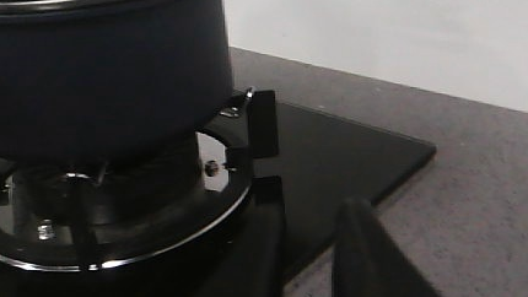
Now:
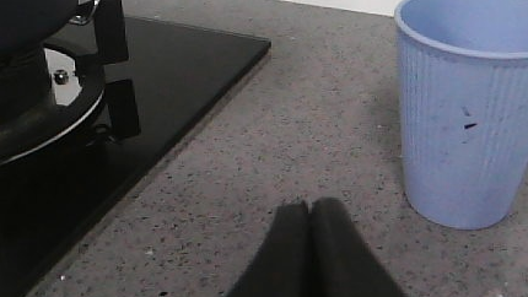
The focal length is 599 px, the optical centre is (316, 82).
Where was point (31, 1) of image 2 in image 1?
[178, 97]
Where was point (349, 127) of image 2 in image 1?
[519, 274]
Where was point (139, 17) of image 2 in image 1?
[303, 107]
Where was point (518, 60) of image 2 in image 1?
out of view
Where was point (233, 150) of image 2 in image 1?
hidden
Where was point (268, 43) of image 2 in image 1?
[433, 148]
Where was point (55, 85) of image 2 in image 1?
[205, 176]
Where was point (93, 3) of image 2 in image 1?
[246, 95]
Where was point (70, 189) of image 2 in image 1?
out of view
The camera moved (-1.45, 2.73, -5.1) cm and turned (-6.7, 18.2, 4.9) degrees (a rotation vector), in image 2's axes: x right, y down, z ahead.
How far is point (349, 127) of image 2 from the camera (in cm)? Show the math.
Same point in image 1: (519, 274)
Lens distortion: small
Without the rotation = (519, 274) rotated by (6.7, -18.2, -4.9) degrees = (330, 182)
Parallax in y = 182 - 127 = 55 px
Pixels from centre = 182 - 82 = 100 px
Depth = (focal length * move down - pixels from centre * move ahead) / parallax = (599 * 2.73 - 100 * (-5.1)) / 55 = (1635.27 - (-510)) / 55 = 2145.27 / 55 = 39.0 cm
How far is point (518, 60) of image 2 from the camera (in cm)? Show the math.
Same point in image 1: out of view, so can't triangulate
Depth by eye: about 24.8 cm
